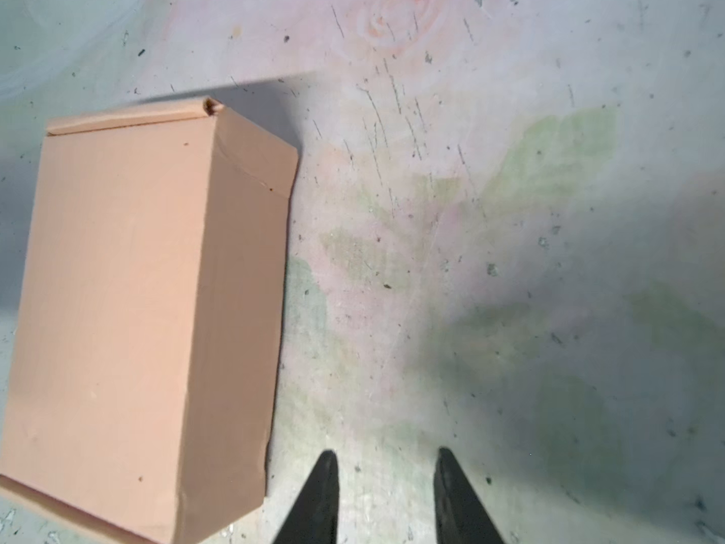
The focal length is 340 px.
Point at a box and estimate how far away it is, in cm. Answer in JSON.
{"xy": [138, 322], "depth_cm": 12.8}
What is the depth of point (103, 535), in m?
0.12
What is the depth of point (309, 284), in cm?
15.5
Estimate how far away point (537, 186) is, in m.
0.13
